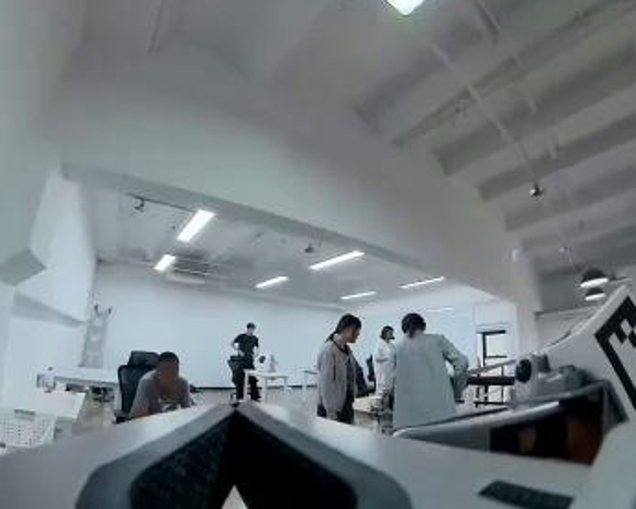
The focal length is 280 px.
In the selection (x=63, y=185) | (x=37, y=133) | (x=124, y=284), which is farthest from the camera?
(x=124, y=284)

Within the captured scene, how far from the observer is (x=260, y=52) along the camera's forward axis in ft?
5.938

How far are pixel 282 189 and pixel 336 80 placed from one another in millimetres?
1244

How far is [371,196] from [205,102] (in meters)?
1.613

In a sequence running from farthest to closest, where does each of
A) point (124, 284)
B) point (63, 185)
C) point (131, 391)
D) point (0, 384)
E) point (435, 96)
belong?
point (124, 284), point (435, 96), point (131, 391), point (63, 185), point (0, 384)

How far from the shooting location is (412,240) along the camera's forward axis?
2.870 metres

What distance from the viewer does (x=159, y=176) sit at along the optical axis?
1332 millimetres

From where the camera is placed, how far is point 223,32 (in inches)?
63.10

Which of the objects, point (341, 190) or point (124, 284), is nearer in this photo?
point (341, 190)

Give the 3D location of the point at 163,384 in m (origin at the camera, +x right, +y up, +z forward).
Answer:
(-1.152, -1.029, 1.789)

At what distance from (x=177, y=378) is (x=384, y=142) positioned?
10.053 feet

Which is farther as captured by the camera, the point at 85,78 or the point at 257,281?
the point at 257,281

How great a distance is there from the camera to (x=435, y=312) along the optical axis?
593.4cm

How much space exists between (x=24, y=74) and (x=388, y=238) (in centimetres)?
273.9

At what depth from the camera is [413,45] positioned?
2020 mm

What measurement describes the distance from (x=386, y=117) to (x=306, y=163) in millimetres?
1243

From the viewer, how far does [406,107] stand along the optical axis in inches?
105.26

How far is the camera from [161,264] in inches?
179.33

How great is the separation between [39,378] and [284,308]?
14.423 feet

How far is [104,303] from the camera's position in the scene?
13.375 feet

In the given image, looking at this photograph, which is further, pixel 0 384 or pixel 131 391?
pixel 131 391

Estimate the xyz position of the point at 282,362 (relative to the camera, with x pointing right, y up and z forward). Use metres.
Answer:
(-0.630, -2.164, 5.349)

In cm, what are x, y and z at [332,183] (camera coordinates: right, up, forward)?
(13.0, 57.2, 228.6)
